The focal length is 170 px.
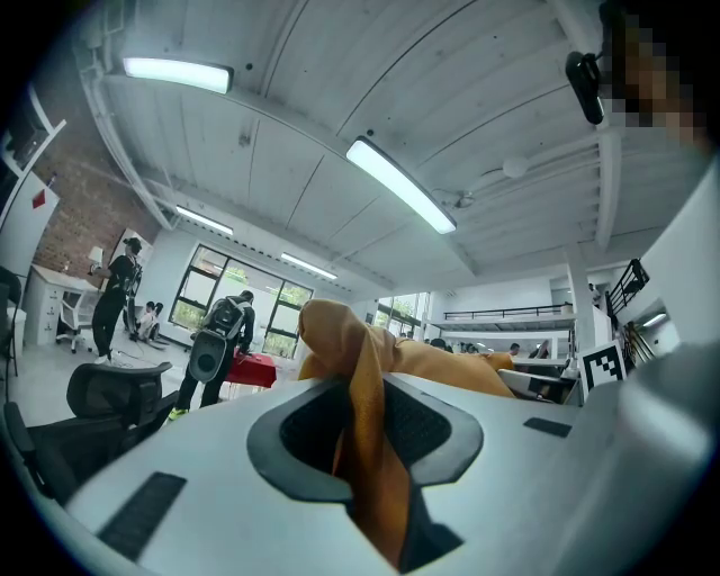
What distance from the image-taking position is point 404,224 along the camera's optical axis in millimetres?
2139

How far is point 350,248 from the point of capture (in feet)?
9.971

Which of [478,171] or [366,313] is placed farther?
[366,313]

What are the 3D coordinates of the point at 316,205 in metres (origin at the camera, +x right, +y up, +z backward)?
(-0.587, 1.141, -2.147)

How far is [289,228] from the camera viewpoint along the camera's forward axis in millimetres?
2814

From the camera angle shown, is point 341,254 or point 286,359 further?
point 286,359

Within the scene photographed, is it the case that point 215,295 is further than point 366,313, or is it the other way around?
point 366,313

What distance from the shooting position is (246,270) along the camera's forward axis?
420.8cm

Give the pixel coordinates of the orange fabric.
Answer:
[378,370]

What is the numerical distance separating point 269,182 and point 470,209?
2.471 meters

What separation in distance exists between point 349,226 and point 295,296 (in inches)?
128.52

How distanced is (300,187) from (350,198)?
642 mm

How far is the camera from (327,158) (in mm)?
1442

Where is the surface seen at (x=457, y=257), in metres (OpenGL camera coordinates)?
(1.357, 0.442, -2.158)

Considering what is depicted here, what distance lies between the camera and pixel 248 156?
146.1 cm

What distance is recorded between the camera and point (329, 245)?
3112 mm

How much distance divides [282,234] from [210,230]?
8.462 feet

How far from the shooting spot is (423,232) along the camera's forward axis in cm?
218.9
